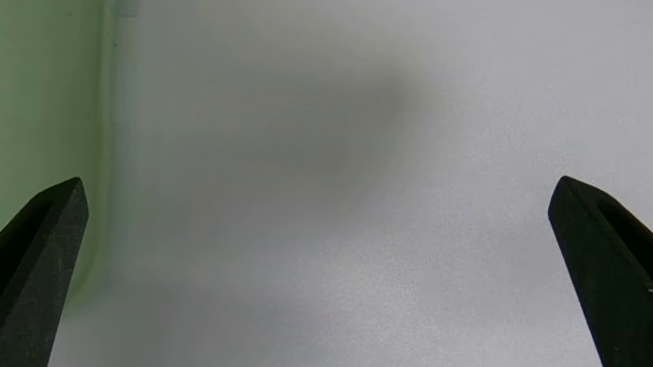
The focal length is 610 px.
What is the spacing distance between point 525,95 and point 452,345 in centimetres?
9.0

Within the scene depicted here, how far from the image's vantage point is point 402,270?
216 mm

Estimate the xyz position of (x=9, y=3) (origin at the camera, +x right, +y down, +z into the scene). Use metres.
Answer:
(-0.107, -0.061, 0.200)

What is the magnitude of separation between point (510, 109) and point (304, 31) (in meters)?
0.074

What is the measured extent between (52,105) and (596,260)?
6.90 inches

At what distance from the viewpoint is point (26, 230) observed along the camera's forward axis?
96 millimetres

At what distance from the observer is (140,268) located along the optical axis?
21.2cm

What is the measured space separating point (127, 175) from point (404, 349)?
4.59 inches

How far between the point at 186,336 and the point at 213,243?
3.6 centimetres

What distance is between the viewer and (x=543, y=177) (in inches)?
8.48

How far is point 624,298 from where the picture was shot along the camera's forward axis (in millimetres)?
97

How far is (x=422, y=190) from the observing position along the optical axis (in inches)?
8.42

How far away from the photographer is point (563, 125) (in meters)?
0.214

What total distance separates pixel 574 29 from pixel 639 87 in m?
0.029

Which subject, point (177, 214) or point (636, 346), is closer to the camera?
point (636, 346)

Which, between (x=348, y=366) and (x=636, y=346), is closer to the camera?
(x=636, y=346)

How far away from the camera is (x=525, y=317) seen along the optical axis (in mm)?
220

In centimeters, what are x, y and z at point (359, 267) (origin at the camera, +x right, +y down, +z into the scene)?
(1.1, 3.0, 21.5)

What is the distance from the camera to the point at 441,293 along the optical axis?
21.8cm

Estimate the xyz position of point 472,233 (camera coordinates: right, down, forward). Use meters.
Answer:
(0.050, 0.018, 0.216)

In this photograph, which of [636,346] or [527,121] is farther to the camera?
[527,121]
